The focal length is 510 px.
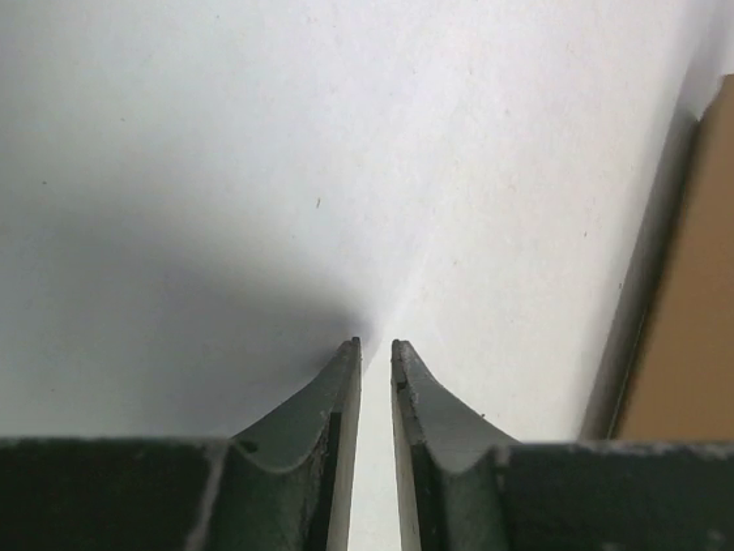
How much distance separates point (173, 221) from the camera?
110 mm

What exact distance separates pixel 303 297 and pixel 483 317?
0.09 metres

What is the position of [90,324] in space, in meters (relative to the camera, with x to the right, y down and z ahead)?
(-0.056, 0.010, 0.102)

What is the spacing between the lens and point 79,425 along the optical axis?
4.08 inches

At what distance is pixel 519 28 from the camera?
0.601 feet

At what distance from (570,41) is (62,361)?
0.21 m

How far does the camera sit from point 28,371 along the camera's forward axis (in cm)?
9.6

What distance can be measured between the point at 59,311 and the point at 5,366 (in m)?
0.01

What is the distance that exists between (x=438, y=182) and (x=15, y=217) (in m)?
0.12

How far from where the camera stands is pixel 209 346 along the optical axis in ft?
0.40

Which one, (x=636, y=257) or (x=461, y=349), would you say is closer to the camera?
(x=461, y=349)

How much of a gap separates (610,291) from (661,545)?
0.913 feet

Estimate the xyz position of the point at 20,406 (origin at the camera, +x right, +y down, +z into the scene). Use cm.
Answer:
(-6.6, 2.5, 9.6)

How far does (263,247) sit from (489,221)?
97 mm

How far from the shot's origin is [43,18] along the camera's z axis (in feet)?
0.29

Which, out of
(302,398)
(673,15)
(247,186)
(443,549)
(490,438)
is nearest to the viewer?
(443,549)

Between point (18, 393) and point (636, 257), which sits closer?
point (18, 393)

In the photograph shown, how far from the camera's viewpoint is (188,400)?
4.70 inches

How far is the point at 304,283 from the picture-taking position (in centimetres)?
13.7

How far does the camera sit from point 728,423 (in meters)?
0.26

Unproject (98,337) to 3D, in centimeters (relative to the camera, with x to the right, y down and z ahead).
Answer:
(-5.5, 1.3, 10.4)

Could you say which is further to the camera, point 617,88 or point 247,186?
point 617,88

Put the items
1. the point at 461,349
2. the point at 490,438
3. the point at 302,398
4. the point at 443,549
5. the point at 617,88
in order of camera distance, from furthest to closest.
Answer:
the point at 617,88 > the point at 461,349 > the point at 302,398 > the point at 490,438 > the point at 443,549
